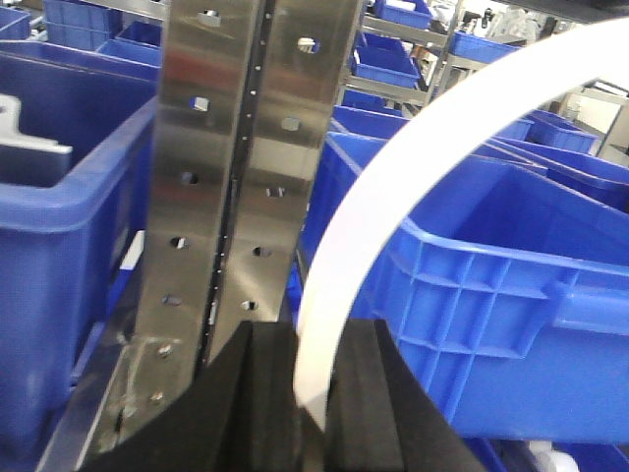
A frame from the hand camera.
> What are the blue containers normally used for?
They are used for storing and carrying items.
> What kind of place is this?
A storage or work area with bins
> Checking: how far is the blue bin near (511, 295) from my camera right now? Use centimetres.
33.4
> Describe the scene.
A curved white strip sweeps from the dark gripper at the bottom up to the top right. Behind it are large blue plastic bins on either side of a shiny metal post with holes. More blue bins sit on racks in the background.
